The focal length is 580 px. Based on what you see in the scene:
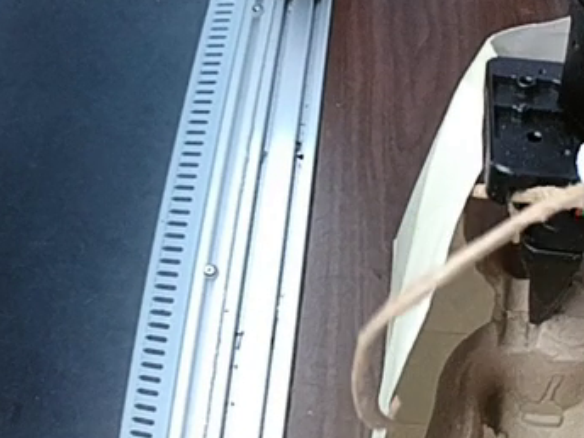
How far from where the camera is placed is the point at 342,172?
1.593ft

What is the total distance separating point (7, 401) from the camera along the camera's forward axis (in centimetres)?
43.9

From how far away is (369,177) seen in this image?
18.94 inches

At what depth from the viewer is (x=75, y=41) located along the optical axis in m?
0.575

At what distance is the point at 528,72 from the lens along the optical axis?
180 mm

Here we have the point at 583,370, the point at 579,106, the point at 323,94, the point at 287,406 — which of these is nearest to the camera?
the point at 579,106

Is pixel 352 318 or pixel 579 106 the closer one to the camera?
pixel 579 106

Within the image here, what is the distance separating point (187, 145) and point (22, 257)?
18.5 centimetres

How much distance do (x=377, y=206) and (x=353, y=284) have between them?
69 millimetres

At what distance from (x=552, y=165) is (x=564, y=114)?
24 mm

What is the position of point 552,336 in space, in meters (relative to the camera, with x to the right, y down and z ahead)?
(0.106, 0.049, 0.216)

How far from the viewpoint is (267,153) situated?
0.502 meters

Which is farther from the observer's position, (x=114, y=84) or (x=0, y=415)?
(x=114, y=84)

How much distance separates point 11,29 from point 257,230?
39.8cm

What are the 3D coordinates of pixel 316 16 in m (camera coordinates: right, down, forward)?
(0.025, -0.202, 0.550)

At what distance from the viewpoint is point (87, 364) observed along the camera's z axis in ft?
1.463

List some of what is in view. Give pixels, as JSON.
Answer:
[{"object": "twine handle", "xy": [459, 262]}]

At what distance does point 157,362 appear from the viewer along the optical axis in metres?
0.442
